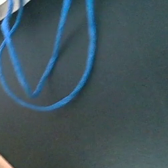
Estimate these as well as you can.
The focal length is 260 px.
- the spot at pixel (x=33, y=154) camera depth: 21.1 centimeters
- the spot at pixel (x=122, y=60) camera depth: 18.7 centimeters
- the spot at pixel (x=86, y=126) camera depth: 19.2 centimeters
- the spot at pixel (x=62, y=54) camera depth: 21.3 centimeters
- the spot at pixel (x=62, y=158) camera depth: 19.7 centimeters
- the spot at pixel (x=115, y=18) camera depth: 19.5 centimeters
